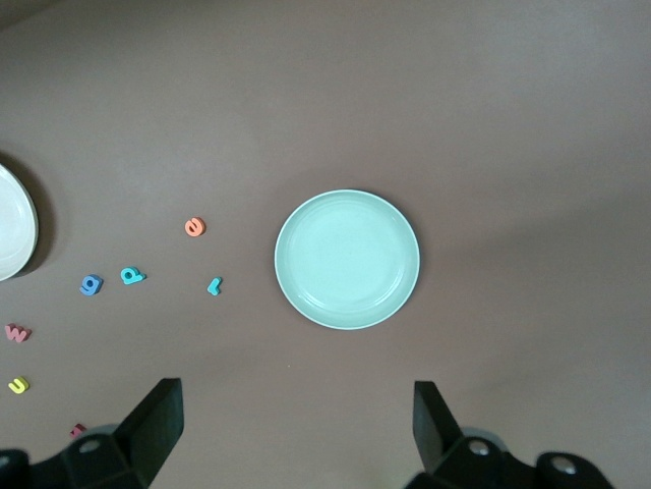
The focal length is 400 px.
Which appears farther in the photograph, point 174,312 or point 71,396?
point 71,396

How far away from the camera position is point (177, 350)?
0.62m

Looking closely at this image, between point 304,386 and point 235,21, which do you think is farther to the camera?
point 304,386

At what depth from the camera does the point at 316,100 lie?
519mm

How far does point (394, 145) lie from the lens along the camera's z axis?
0.52 m

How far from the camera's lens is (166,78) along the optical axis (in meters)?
0.53

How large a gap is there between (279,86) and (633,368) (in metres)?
0.64

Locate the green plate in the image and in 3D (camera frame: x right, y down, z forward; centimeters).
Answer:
[347, 259], at (2.7, 1.9, 56.2)

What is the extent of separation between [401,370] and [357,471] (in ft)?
0.65

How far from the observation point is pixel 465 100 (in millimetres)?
504

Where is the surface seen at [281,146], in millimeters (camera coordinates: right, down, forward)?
(-64, -136, 537)

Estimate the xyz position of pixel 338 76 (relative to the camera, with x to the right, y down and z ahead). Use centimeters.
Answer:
(1.3, -22.0, 51.0)

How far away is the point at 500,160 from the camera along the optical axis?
51.8cm

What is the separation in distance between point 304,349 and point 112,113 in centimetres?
43.8

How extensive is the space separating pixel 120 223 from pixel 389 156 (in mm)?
403

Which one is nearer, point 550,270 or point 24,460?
point 24,460

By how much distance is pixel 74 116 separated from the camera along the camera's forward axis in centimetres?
55.0

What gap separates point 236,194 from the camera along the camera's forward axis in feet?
1.83
